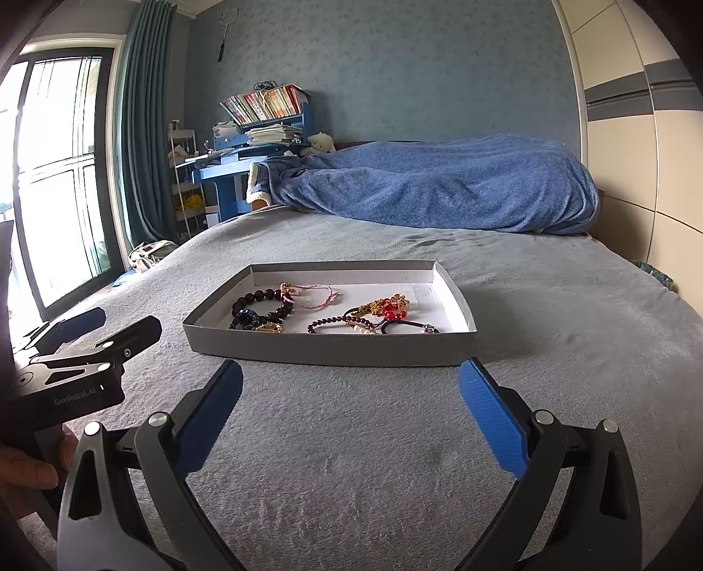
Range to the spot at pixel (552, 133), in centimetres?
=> 117.5cm
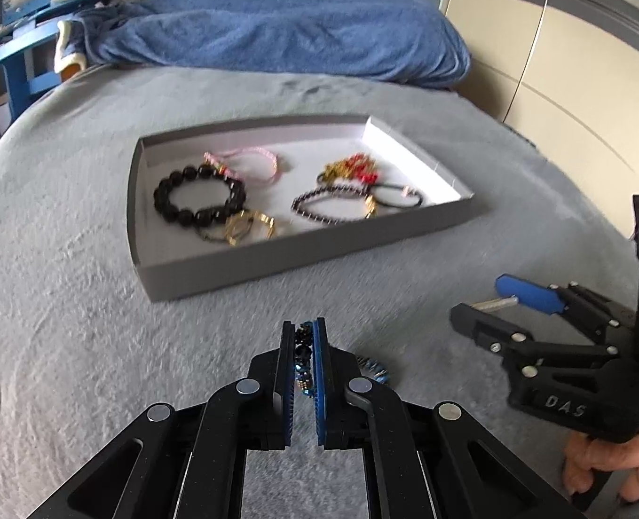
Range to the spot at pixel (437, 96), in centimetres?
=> 77.3cm
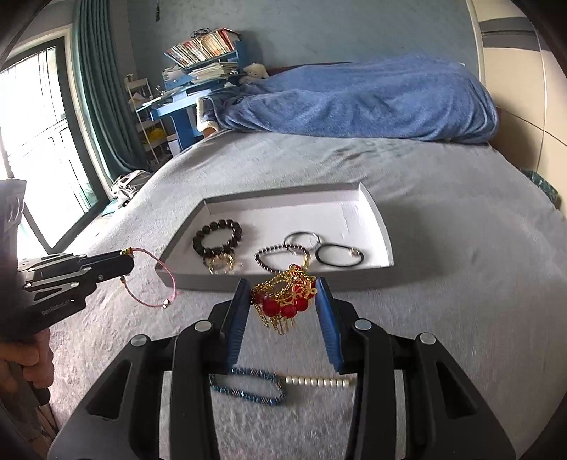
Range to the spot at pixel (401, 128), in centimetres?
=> 66.3cm
